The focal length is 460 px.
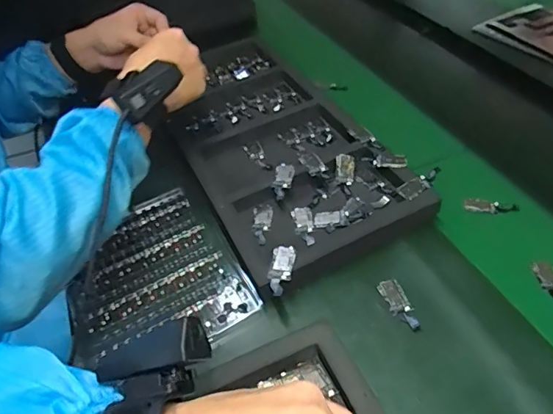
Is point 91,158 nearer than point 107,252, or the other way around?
point 91,158

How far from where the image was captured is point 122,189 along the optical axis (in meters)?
0.440

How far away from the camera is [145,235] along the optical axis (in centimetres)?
55.4

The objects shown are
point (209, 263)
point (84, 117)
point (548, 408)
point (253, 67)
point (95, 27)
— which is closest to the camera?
point (548, 408)

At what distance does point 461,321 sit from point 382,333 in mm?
76

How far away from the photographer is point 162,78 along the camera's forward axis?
0.454 metres

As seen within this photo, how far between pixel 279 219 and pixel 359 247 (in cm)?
10.3

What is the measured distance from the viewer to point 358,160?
0.567 meters

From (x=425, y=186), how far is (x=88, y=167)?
1.135 feet

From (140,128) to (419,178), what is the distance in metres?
0.307

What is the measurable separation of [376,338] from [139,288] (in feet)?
0.817

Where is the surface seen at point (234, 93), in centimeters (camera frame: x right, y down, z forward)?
(-6.5, -17.6, 72.3)

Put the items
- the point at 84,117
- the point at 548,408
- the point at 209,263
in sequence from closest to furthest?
the point at 548,408 < the point at 84,117 < the point at 209,263

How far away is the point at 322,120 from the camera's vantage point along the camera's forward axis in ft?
2.124

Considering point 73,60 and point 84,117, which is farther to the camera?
point 73,60

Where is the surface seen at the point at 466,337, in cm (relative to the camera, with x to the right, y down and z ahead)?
(17.6, 12.1, 42.2)

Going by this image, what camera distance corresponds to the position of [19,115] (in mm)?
694

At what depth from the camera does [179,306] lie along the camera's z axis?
47.9 centimetres

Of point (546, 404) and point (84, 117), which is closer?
point (546, 404)

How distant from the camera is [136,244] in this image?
0.544 m

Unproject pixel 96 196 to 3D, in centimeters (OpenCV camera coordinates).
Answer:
(-15.4, -0.9, 40.7)

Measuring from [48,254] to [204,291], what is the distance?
0.158 metres

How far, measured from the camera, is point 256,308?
0.459 meters
